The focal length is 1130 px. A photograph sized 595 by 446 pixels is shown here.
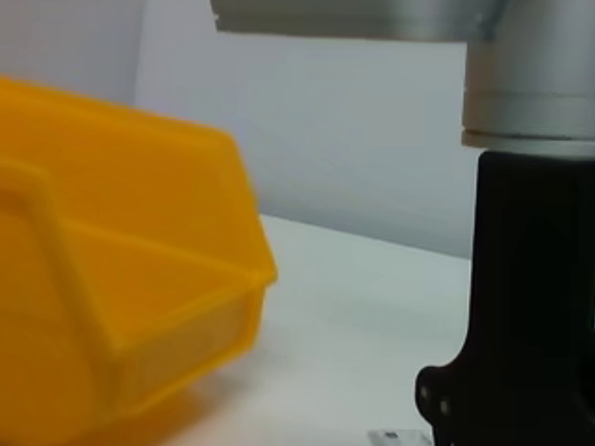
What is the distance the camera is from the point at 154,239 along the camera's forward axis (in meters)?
0.547

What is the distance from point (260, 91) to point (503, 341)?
0.621 m

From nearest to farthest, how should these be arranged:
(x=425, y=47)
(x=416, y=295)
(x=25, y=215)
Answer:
(x=25, y=215), (x=416, y=295), (x=425, y=47)

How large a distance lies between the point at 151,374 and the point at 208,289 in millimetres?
93

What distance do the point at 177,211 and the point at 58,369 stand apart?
13.0cm

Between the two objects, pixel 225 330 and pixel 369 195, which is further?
pixel 369 195

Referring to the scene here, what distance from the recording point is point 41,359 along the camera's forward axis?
0.432m

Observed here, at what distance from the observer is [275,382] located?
1.848 feet

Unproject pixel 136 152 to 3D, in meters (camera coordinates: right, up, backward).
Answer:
(-0.076, 0.033, -0.543)

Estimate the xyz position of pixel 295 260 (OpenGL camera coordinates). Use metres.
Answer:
(-0.001, -0.026, -0.778)

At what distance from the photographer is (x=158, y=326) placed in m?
0.445

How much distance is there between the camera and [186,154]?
0.533 metres

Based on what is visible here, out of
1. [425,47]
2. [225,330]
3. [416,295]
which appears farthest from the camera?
[425,47]

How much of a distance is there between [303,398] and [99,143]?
157 mm

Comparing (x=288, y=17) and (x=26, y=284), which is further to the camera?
(x=26, y=284)

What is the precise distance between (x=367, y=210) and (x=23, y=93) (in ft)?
1.244

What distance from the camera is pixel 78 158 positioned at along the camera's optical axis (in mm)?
556

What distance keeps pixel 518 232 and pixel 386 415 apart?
0.271 metres

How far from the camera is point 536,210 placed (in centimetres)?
28.2

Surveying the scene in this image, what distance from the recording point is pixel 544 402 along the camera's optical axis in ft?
0.951

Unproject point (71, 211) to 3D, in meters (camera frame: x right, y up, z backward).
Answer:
(-0.111, 0.005, -0.562)

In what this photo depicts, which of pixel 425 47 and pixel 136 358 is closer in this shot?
pixel 136 358

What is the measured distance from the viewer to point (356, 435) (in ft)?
1.690
